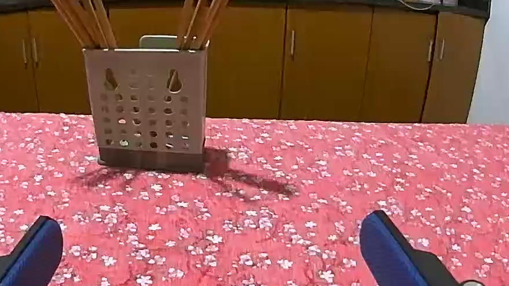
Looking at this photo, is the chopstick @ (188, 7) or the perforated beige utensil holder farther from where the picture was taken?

the perforated beige utensil holder

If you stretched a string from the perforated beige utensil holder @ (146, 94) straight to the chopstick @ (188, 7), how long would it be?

104 mm

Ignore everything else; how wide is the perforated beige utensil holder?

129 mm

